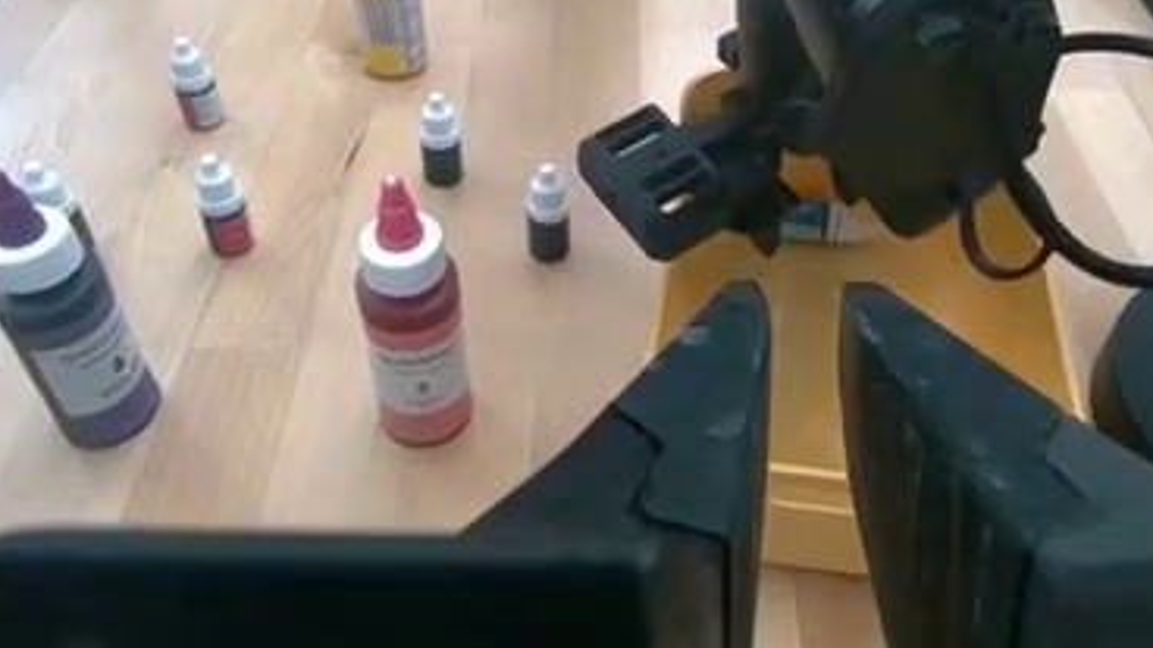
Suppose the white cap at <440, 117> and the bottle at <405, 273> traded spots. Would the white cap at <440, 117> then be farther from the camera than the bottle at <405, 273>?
no
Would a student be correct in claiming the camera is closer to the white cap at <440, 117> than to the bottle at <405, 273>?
no
